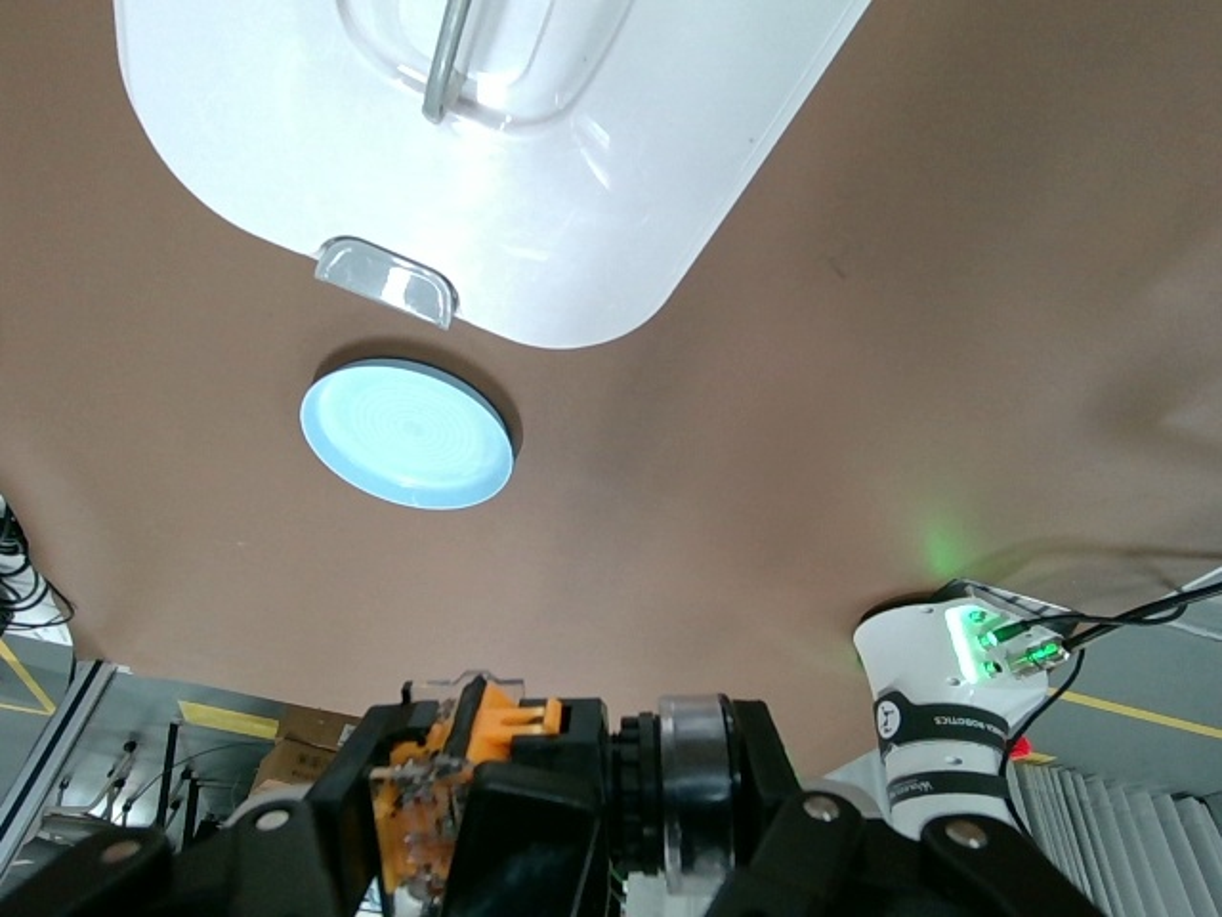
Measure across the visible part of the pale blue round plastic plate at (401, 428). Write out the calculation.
True size ≈ 18.9 cm
Opposite edges: (304, 398), (510, 467)
Size in the image = √((510 - 304)² + (467 - 398)²) = 217 px
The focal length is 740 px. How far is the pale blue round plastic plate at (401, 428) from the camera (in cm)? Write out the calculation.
Distance from the camera = focal length × true size / size in the image = 740 × 18.9 / 217 = 64.5 cm
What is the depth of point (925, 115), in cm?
41.7
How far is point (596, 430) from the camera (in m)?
0.647
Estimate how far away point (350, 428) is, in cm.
67.5
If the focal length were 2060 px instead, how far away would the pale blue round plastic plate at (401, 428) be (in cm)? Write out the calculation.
Distance from the camera = focal length × true size / size in the image = 2060 × 18.9 / 217 = 179.4 cm
